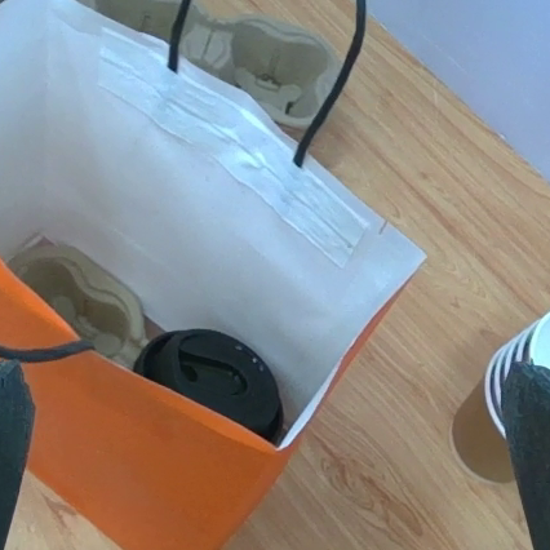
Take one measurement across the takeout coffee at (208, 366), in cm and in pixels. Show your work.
Physical size: about 7.9 cm
Endpoints: (153, 338), (280, 404)
Size in the image = sqrt((280 - 153)^2 + (404 - 338)^2) = 143 px
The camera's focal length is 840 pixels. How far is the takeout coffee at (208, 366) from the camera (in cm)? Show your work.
Depth = focal length * physical size / size in the image = 840 * 7.9 / 143 = 46.4 cm
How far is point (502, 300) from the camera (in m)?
0.68
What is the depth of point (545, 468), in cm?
13.0
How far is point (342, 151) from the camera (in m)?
0.71
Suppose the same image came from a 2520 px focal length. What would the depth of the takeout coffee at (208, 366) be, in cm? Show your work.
Depth = focal length * physical size / size in the image = 2520 * 7.9 / 143 = 139.2 cm
